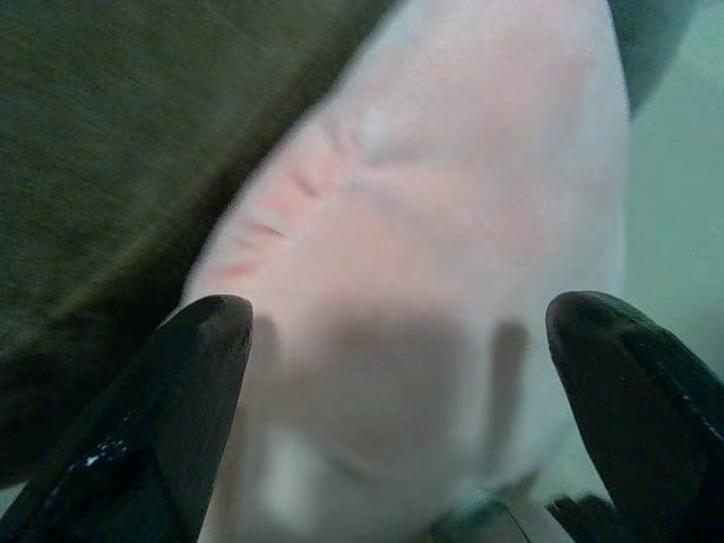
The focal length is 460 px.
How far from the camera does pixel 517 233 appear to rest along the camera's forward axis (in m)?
0.148

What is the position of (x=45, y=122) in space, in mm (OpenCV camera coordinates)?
(-87, -40, 126)

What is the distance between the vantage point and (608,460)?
0.082m

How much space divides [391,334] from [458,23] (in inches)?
3.54

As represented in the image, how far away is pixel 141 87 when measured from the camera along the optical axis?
129mm

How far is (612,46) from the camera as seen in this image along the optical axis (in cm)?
15.7

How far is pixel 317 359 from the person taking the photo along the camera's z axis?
0.131 m

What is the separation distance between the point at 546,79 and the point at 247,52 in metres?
0.091

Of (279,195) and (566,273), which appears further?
(566,273)

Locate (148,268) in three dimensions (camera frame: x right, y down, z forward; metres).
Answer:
(-0.070, -0.001, 0.150)

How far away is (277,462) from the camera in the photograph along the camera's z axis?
13.7cm

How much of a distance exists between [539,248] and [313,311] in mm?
78

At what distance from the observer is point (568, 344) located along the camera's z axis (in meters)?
0.096

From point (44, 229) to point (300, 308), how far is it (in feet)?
0.248

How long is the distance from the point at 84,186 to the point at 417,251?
96mm

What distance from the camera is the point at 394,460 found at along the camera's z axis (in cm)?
15.1

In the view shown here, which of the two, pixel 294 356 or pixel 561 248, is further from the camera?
pixel 561 248

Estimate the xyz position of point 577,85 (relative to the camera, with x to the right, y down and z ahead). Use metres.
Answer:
(0.068, -0.059, 0.148)

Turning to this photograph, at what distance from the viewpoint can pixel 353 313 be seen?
0.430 feet

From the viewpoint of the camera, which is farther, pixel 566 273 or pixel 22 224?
pixel 566 273
